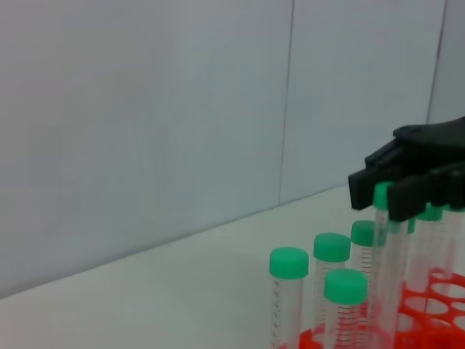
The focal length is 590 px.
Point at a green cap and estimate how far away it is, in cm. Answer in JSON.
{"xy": [345, 285], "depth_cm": 28.9}
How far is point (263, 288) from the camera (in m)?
0.544
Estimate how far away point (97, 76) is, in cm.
52.1
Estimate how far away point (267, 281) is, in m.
0.557
